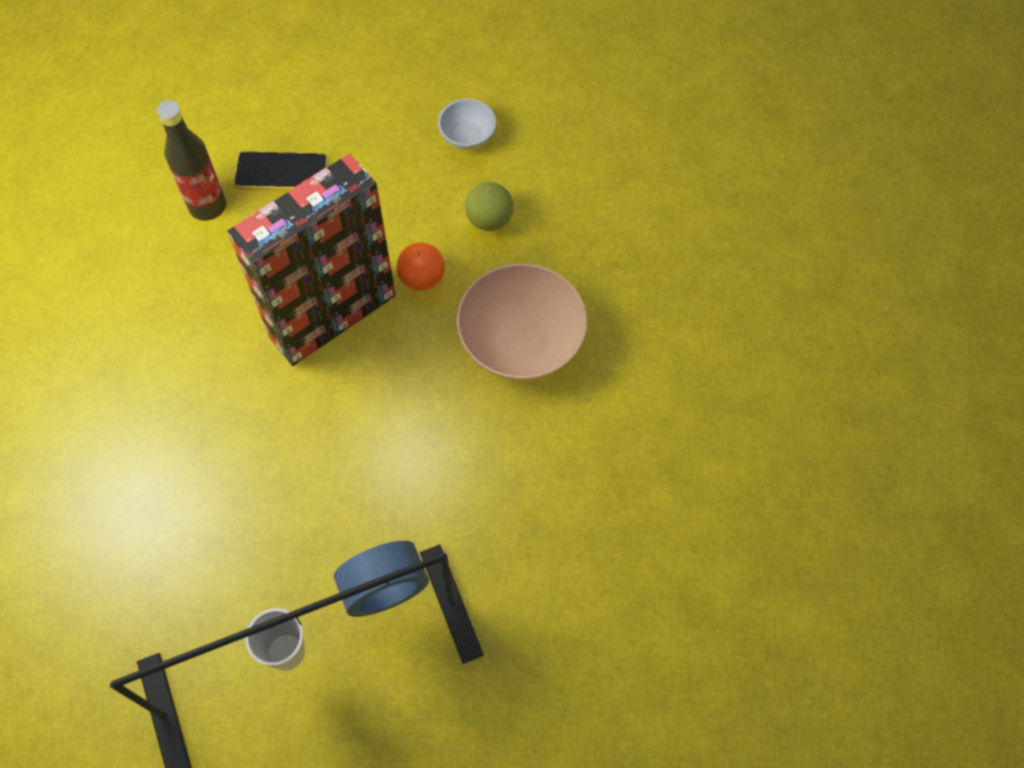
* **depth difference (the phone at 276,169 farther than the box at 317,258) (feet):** 1.0
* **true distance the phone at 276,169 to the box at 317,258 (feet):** 1.2
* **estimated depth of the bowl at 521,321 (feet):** 5.6
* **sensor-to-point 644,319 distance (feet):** 5.6
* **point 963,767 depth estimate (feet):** 4.8
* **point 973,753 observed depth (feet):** 4.8
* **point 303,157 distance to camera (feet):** 6.0
